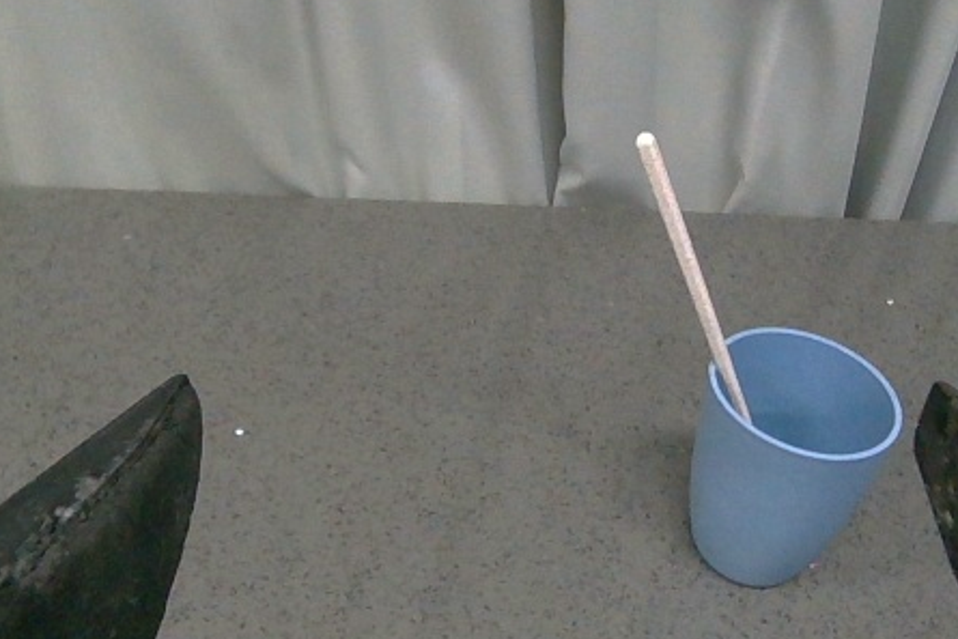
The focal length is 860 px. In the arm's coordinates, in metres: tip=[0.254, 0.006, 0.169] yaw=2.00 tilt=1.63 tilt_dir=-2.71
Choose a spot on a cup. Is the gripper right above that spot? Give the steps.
Cup: at (791, 452)
Spot straight below the gripper: below the image
Error right in the image ≈ 0.113 m
Error up in the image ≈ 0.173 m
Image right, in the arm's axes = (cos(yaw), sin(yaw)) = (cos(2.00), sin(2.00)) = (-0.416, 0.909)
Image up, in the arm's axes = (-sin(yaw), cos(yaw)) = (-0.909, -0.416)
Move = error right × image right + error up × image up = 0.113 × (-0.416, 0.909) + 0.173 × (-0.909, -0.416) = (-0.204, 0.031) m
Goal = tip + move = (0.254, 0.006) + (-0.204, 0.031) = (0.050, 0.037) m
Distance to move = √((-0.204)² + 0.031²) = 0.206 m
Lined up (within 0.02 m)? 0.206 ≥ 0.02, so no
